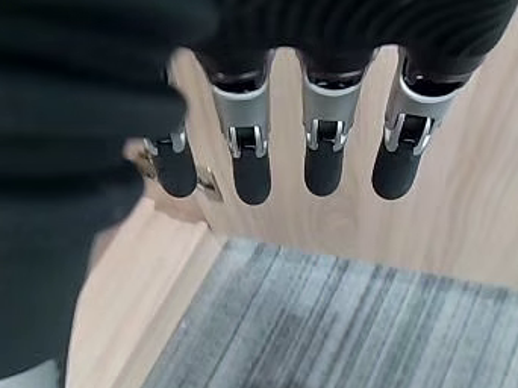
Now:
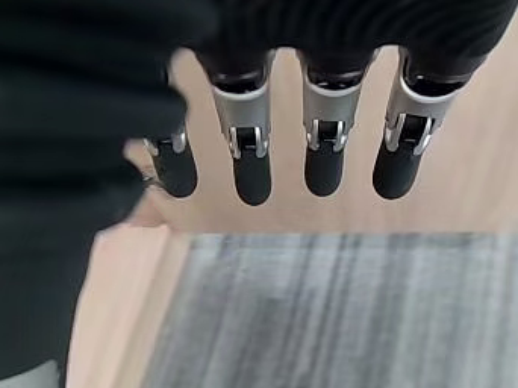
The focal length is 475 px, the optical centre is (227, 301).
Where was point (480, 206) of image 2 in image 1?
out of view
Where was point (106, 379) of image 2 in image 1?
[114, 364]
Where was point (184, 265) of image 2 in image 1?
[210, 263]
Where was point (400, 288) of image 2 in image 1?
[424, 330]
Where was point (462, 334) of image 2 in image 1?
out of view
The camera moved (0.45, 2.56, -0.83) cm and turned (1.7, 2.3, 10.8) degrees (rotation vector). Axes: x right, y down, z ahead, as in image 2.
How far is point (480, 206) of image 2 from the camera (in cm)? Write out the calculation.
In image 1: out of view, so can't triangulate
Estimated depth ≈ 52.8 cm
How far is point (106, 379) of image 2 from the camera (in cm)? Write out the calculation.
In image 1: (114, 364)
Lens distortion: small
Corrected for the turn = (114, 364) rotated by (-1.7, -2.3, -10.8) degrees = (109, 401)
Disparity in y = 401 - 379 = 22 px
Pixels from centre = 401 - 301 = 100 px
Depth = (focal length × move down - pixels from centre × move ahead) / disparity = (475 × 2.56 - 100 × (-0.83)) / 22 = (1216 - (-83)) / 22 = 1299 / 22 = 59.0 cm
